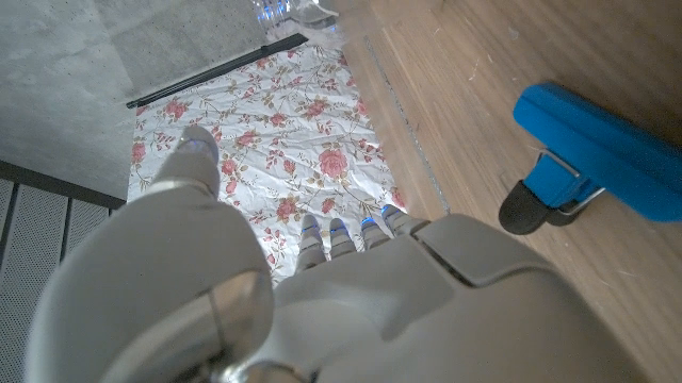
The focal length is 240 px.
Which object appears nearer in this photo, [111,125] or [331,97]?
[331,97]

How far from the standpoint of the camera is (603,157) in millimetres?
97

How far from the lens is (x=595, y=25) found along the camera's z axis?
0.318ft

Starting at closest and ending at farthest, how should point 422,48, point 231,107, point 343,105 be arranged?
1. point 422,48
2. point 343,105
3. point 231,107

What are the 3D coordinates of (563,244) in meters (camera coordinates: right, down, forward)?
(0.141, 0.027, 0.148)

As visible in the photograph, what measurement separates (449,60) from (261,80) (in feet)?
2.605

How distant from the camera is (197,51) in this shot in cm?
89.6

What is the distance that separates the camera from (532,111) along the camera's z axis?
12.3 cm

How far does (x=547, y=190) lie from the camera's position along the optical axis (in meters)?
0.118

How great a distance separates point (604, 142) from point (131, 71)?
1250mm

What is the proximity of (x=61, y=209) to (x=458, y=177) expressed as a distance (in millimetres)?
1826

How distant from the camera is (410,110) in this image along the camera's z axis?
0.337 m

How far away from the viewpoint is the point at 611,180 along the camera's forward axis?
0.096m

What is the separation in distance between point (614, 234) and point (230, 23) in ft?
3.504

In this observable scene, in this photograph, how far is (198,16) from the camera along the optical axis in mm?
809

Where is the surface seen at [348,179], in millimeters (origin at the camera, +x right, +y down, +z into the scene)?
(36, -45, 654)

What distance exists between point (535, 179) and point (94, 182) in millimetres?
1866

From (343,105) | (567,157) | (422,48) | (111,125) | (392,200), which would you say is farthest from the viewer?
(111,125)

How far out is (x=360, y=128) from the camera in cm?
69.8

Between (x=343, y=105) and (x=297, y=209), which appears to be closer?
(x=297, y=209)

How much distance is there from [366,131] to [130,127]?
1093 mm

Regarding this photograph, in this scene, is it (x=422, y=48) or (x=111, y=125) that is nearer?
(x=422, y=48)

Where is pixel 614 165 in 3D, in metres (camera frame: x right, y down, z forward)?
(0.109, -0.011, 0.094)
